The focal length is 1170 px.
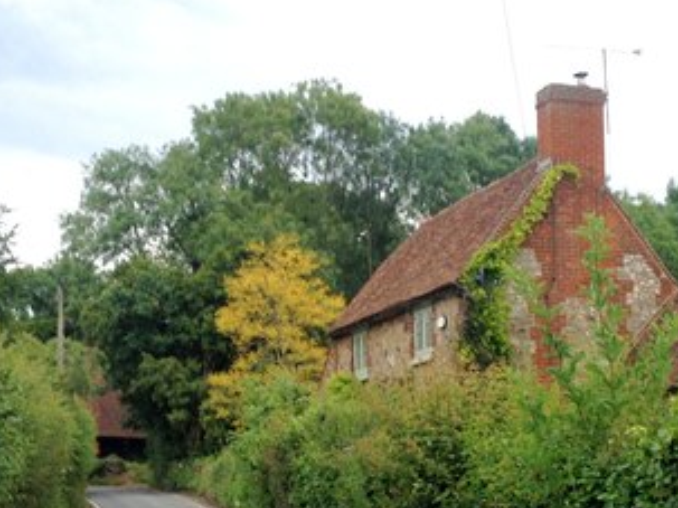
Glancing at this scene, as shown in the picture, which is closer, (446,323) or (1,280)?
(446,323)

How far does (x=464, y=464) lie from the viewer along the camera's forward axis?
12646 mm

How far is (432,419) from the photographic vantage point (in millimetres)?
13426

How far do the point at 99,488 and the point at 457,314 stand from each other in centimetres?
4200

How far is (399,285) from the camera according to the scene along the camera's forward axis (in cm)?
3514

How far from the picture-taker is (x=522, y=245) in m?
29.3

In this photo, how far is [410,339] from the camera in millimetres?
32921

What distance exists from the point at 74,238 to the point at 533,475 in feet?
211

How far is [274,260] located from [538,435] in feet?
140

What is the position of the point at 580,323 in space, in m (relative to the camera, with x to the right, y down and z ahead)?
(6.01, 1.72, 28.77)

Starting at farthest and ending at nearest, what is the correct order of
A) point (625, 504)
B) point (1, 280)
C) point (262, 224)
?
1. point (262, 224)
2. point (1, 280)
3. point (625, 504)

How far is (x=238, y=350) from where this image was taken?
5515 centimetres

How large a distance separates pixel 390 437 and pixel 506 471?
3991 mm

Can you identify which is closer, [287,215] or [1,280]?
[1,280]

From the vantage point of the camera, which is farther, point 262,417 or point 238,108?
point 238,108

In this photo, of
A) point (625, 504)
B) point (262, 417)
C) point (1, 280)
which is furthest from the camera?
point (1, 280)

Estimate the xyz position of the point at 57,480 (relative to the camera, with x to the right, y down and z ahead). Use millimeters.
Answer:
(-7003, 5634, 29337)

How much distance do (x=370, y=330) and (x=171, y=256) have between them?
35.6 metres

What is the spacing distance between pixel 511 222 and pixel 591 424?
67.2 feet

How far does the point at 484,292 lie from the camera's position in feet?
94.4

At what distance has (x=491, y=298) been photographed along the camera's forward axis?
2872 centimetres

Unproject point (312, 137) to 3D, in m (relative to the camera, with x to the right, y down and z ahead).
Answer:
(-1.61, -7.11, 72.48)

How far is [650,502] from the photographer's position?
7.97 meters
